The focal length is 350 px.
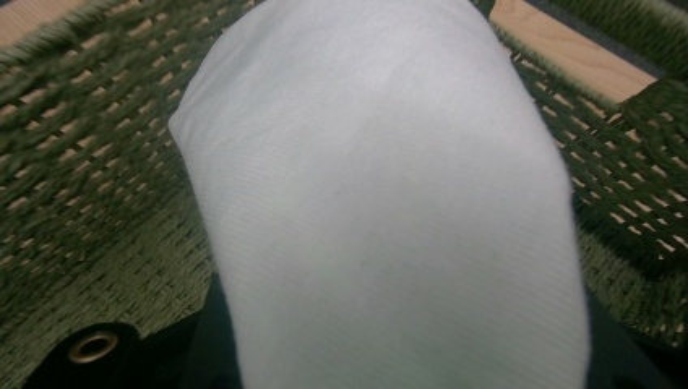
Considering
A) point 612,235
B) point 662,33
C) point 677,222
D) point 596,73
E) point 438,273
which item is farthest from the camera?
point 596,73

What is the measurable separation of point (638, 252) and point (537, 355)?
220 mm

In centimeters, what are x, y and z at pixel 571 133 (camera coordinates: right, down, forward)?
(12.7, -3.4, 19.4)

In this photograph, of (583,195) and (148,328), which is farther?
(583,195)

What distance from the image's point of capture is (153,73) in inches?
6.08

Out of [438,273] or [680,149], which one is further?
[680,149]

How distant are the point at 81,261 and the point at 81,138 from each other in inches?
3.46

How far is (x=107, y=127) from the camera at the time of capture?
15.4cm

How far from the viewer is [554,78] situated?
182 millimetres

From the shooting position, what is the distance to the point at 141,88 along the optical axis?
155mm

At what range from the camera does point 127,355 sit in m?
0.06

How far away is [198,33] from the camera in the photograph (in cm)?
15.9

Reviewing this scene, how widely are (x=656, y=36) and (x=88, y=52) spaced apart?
0.702 feet

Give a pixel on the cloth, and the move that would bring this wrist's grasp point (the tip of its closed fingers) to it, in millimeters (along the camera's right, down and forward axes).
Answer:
[382, 201], offset (-2, -5, -54)

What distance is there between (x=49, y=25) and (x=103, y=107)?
0.04 metres

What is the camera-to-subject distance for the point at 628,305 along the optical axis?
0.20m

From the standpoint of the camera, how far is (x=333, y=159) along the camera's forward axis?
2.52 inches

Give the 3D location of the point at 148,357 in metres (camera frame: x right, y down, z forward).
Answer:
(-0.037, 0.031, 0.067)
